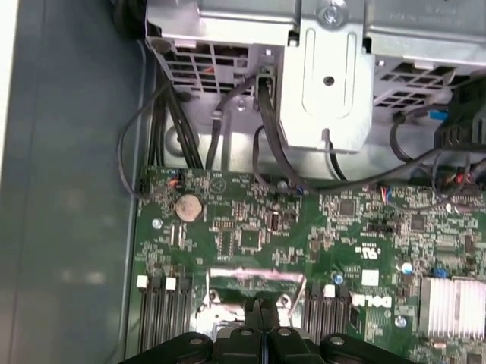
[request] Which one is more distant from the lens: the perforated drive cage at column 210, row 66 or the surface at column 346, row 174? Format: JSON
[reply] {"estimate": "surface at column 346, row 174"}
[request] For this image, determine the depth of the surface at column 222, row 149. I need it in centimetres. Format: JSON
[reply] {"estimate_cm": 25.0}
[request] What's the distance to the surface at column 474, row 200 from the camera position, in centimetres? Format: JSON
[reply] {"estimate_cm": 23.9}
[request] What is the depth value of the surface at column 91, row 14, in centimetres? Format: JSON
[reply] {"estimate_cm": 14.1}
